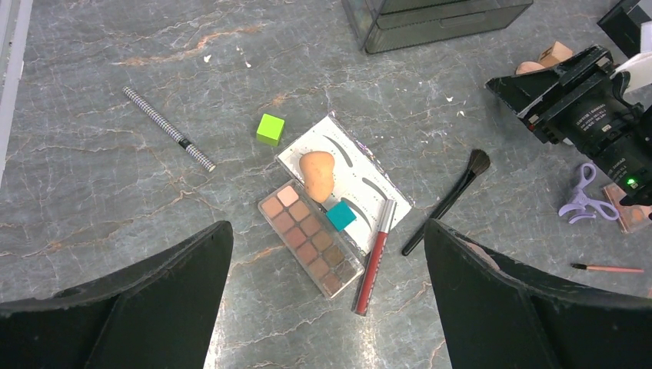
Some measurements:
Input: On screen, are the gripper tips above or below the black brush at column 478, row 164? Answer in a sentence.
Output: In the photo, the gripper tips are below the black brush at column 478, row 164.
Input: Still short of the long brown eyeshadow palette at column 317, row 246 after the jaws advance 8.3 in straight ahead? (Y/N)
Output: N.
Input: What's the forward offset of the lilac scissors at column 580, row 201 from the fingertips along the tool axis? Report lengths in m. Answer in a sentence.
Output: Moving straight along its axis, the tool tip reaches the level of the lilac scissors at column 580, row 201 after 0.181 m.
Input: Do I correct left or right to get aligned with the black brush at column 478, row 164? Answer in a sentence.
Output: Measured against the claw, the black brush at column 478, row 164 lies right.
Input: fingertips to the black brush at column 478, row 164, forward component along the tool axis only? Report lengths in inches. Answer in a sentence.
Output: In the gripper's forward direction, the gap from the tips to the black brush at column 478, row 164 measures 8.2 in.
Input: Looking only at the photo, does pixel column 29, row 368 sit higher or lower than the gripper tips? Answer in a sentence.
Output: Pixel column 29, row 368 is lower in the photo.
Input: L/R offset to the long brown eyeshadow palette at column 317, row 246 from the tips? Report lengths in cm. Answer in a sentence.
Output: For the fingers to line up with the long brown eyeshadow palette at column 317, row 246, the hand should shift 1.2 cm to the left.
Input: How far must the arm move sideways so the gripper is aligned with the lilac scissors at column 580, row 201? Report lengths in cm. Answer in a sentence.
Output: The left-right offset of the lilac scissors at column 580, row 201 with respect to the end effector is 33.9 cm to the right.
